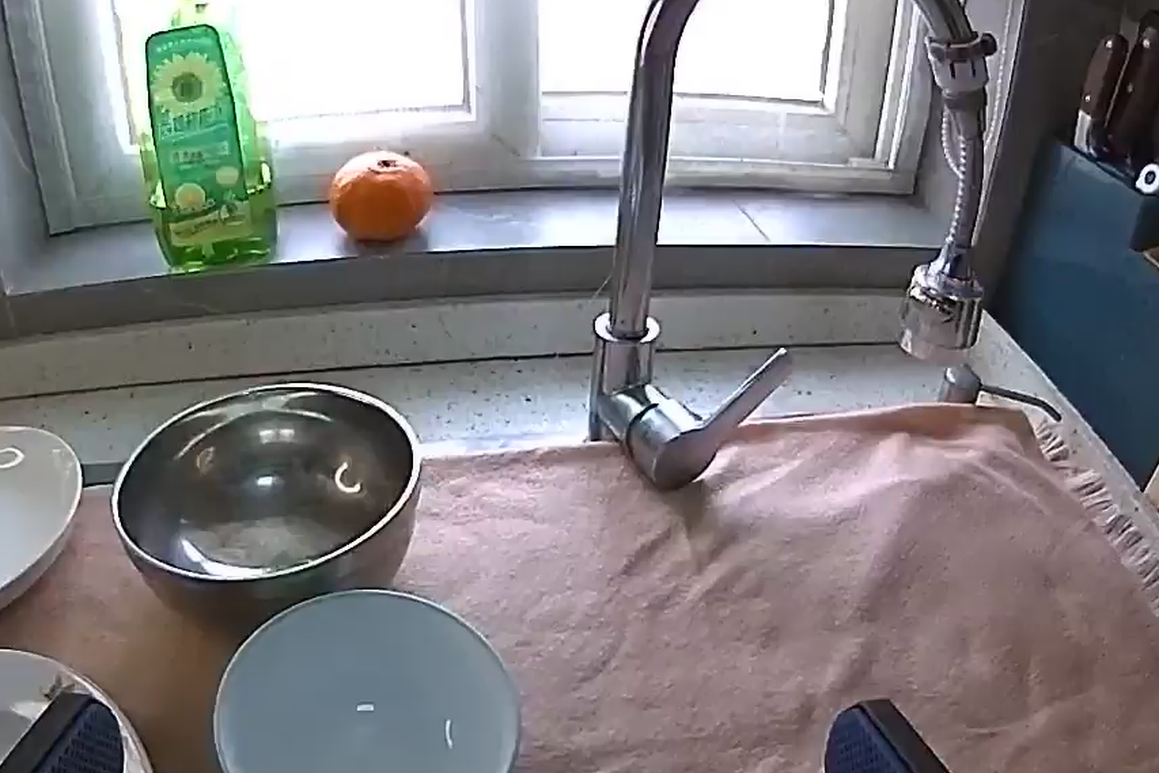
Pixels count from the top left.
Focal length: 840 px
To shift the view from the tap toward the orange near column 379, row 192, should the camera pan left or right? left
Working right-to-left across the frame, which of the tap and the orange near column 379, row 192 gets handled last, the orange near column 379, row 192 or the tap? the orange
